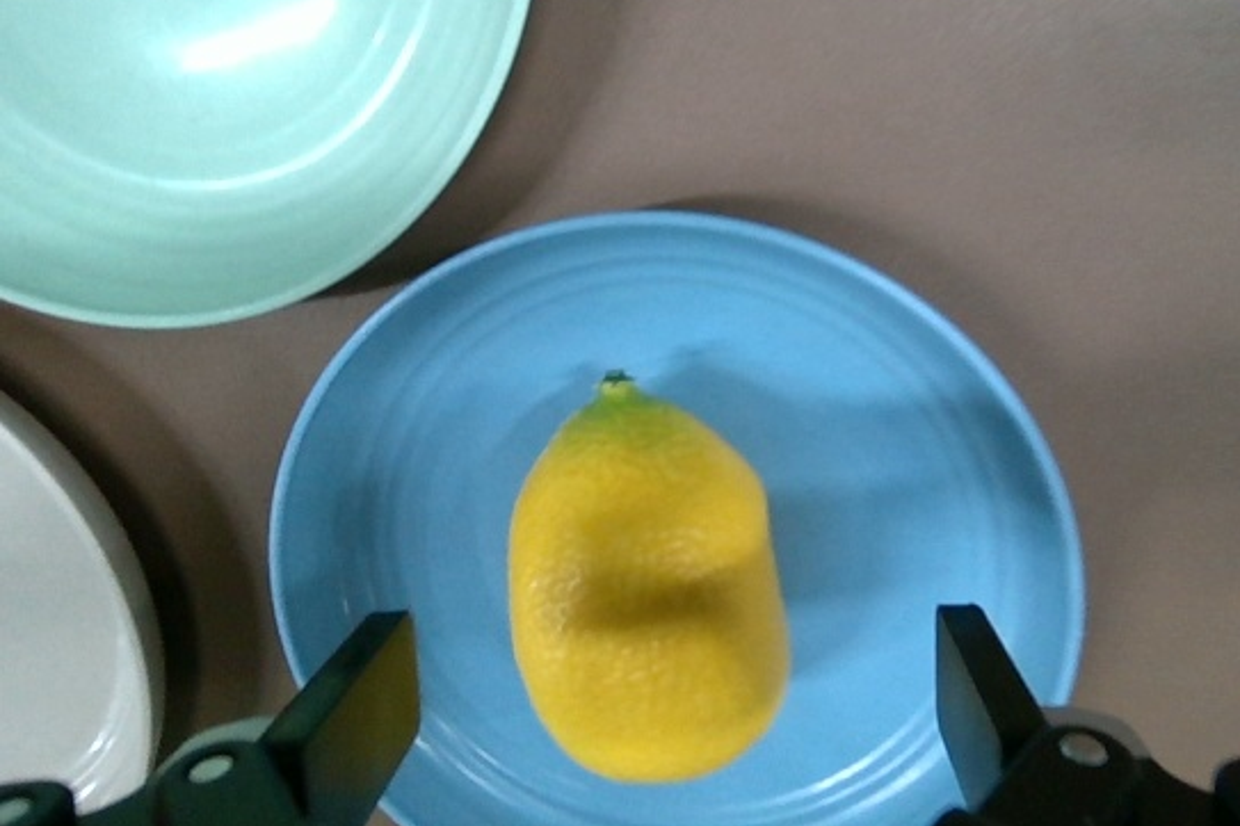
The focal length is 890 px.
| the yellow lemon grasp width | 2.2 inches. |
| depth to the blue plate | 8.3 inches. |
